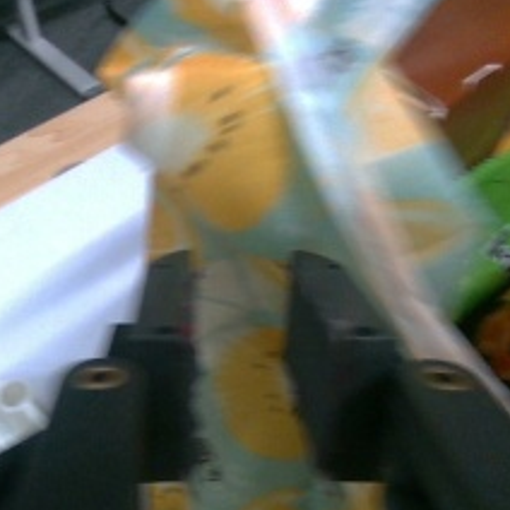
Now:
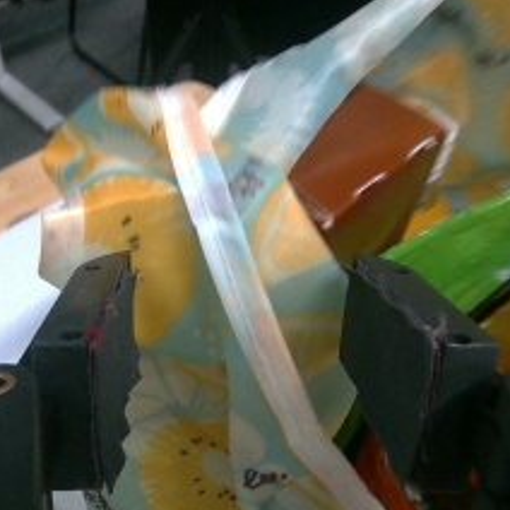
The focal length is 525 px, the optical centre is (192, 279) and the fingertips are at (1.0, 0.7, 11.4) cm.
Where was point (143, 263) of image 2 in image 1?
[231, 147]
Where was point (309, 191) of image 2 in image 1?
[413, 79]
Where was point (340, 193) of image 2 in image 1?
[449, 83]
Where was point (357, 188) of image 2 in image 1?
[469, 77]
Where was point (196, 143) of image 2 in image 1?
[284, 17]
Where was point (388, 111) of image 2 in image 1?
[499, 0]
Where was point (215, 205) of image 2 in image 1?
[311, 78]
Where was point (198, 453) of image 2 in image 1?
[274, 368]
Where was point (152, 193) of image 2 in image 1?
[239, 70]
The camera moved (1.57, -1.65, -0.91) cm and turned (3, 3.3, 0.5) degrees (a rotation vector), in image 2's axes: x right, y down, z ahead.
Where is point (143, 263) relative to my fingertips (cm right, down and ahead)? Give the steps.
Same point in image 1: (231, 147)
Lens distortion: small
Without the rotation = (231, 147) rotated by (-3, -3.3, -0.5) degrees = (199, 176)
Parallax in y = 176 - 263 = -87 px
Pixels from centre = 176 - 279 = -103 px
Depth = (focal length × move down - pixels from centre × move ahead) / parallax = (525 × (-1.65) - (-103) × (-0.91)) / (-87) = (-866.25 - 93.73) / (-87) = -959.98 / (-87) = 11.0 cm
Right of the camera = (x - centre x) × depth / focal length = (143 - 192) × 11.0 / 525 = -1.0 cm
Down from the camera = (y - centre y) × depth / focal length = (263 - 279) × 11.0 / 525 = -0.3 cm
Offset = (right, down, depth) - fingertips = (-1.0, -0.3, 11.0) - (1.0, 0.7, 11.4) = (-2.0, -1.0, -0.4) cm
Is that point where the fingertips would close? maybe
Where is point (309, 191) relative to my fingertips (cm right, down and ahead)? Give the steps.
Same point in image 1: (413, 79)
Lens distortion: small
Without the rotation = (413, 79) rotated by (-3, -3.3, -0.5) degrees = (373, 112)
Parallax in y = 112 - 191 = -79 px
Pixels from centre = 112 - 279 = -167 px
Depth = (focal length × move down - pixels from centre × move ahead) / parallax = (525 × (-1.65) - (-167) × (-0.91)) / (-79) = (-866.25 - 151.97) / (-79) = -1018.22 / (-79) = 12.9 cm
Right of the camera = (x - centre x) × depth / focal length = (309 - 192) × 12.9 / 525 = 2.9 cm
Down from the camera = (y - centre y) × depth / focal length = (191 - 279) × 12.9 / 525 = -2.2 cm
Offset = (right, down, depth) - fingertips = (2.9, -2.2, 12.9) - (1.0, 0.7, 11.4) = (1.9, -2.9, 1.5) cm
Is that point where the fingertips would close? no
